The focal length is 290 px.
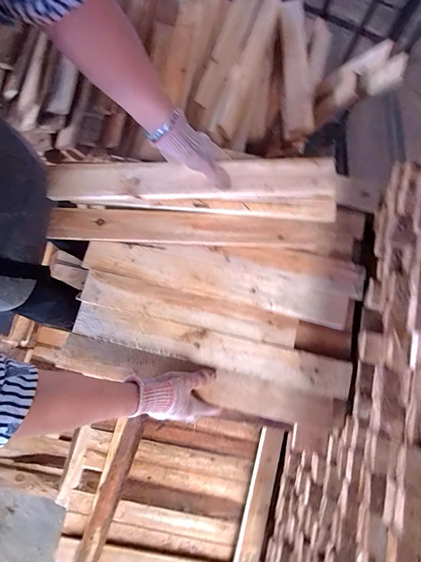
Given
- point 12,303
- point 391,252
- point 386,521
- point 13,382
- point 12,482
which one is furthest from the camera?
point 12,482

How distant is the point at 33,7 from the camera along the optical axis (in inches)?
10.89

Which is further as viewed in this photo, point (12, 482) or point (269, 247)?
point (12, 482)

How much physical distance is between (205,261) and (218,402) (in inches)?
9.94

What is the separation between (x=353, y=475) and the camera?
0.484 metres

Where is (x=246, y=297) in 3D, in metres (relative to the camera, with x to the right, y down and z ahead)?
(0.067, 0.030, 0.545)

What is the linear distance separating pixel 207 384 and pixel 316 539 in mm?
372

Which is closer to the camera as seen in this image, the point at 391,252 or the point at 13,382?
the point at 13,382

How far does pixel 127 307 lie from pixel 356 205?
1.624 feet

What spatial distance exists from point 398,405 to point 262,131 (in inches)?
27.90

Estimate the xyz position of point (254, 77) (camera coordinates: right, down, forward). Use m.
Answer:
(0.126, -0.581, 0.842)

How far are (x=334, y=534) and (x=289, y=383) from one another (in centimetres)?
25.4

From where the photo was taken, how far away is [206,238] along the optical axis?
1.780ft

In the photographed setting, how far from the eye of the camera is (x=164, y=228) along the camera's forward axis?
54.9cm

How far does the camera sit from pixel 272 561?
705 mm

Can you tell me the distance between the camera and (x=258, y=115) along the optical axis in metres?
0.819

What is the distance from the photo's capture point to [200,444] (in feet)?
2.666

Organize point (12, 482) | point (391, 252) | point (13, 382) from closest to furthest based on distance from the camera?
point (13, 382)
point (391, 252)
point (12, 482)

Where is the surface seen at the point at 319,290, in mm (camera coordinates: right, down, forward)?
(206, 18, 555)

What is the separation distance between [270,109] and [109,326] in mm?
732

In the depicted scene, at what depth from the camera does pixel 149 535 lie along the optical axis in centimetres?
75.9

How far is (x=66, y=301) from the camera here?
72.8 cm

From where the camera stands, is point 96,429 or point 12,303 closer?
point 12,303
